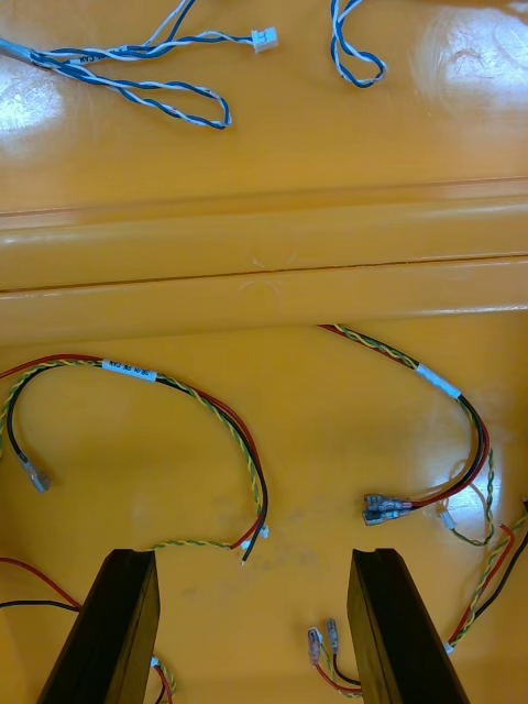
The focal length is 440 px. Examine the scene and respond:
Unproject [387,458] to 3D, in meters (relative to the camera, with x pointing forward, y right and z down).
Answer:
(0.204, 0.063, 0.050)

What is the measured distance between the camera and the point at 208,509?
212mm

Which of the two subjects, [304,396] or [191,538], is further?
[191,538]

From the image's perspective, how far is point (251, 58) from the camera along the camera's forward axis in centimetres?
15.0

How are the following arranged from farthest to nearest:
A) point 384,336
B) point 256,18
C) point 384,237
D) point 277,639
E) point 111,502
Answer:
point 277,639 → point 111,502 → point 384,336 → point 256,18 → point 384,237

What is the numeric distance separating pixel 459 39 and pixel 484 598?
0.26 m

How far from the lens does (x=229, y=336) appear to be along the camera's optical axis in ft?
0.60

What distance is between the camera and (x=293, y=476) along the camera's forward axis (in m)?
0.21

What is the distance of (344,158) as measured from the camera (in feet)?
0.53

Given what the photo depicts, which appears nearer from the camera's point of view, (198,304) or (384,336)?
(198,304)

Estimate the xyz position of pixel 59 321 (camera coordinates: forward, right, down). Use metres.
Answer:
(0.115, -0.052, -0.008)

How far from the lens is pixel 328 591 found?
9.08 inches

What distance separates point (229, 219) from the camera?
0.356 ft

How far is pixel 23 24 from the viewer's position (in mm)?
147

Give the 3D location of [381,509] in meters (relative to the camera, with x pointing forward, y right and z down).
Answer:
(0.207, 0.061, 0.076)

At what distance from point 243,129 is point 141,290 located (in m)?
0.08

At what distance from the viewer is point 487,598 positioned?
234mm

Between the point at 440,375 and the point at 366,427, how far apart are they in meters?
0.04

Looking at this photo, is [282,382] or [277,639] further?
[277,639]

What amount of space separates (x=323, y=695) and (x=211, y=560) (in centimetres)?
12.4

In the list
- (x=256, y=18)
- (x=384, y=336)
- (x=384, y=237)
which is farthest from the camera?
(x=384, y=336)

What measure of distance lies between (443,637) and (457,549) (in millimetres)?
63

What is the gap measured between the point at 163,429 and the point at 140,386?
0.075 feet
